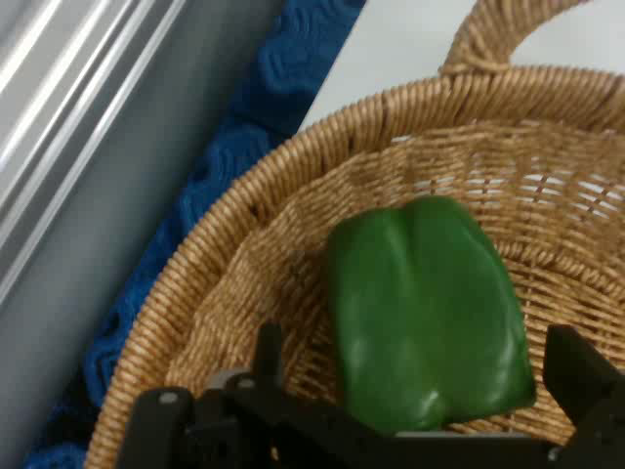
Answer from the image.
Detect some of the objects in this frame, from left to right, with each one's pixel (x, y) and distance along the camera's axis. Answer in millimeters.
1. blue textured fabric: [279, 87], 534 mm
2. green bell pepper: [425, 308], 185 mm
3. brown wicker basket: [536, 154], 224 mm

